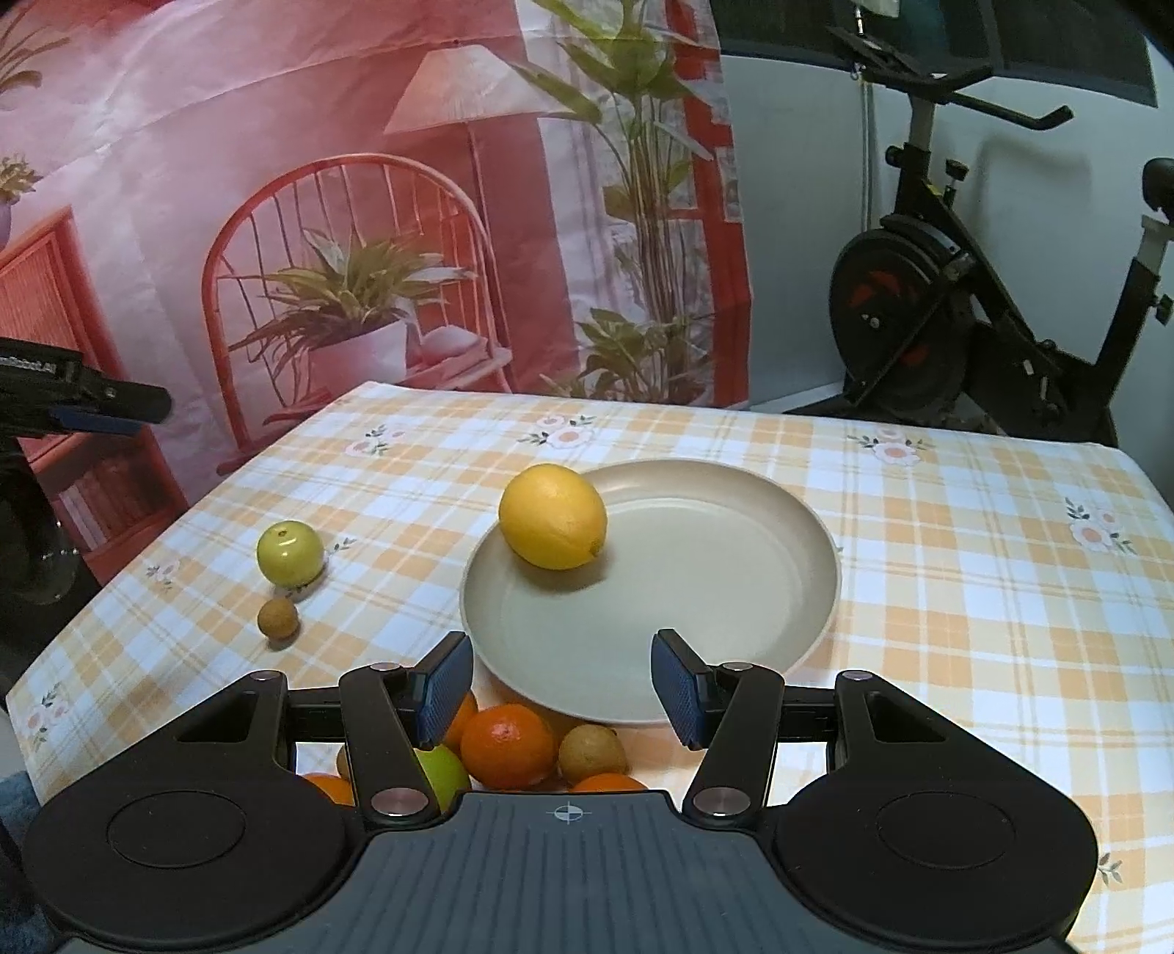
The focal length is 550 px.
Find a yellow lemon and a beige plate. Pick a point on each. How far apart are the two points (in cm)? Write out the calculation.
Yellow lemon: at (552, 516), depth ≈ 29.3 cm
Beige plate: at (734, 588), depth ≈ 28.0 cm
Gap across the image ≈ 10.4 cm
Depth gap = 29.3 - 28.0 = 1.3 cm
Straight-line distance = √(gap across the image² + depth gap²) = √(10.4² + 1.3²) = 10.5 cm
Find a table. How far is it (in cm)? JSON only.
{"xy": [954, 588], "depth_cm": 24.6}
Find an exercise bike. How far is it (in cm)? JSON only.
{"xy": [905, 324], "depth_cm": 103.2}
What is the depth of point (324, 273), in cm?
62.2
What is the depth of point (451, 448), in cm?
48.1
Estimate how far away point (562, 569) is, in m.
0.302
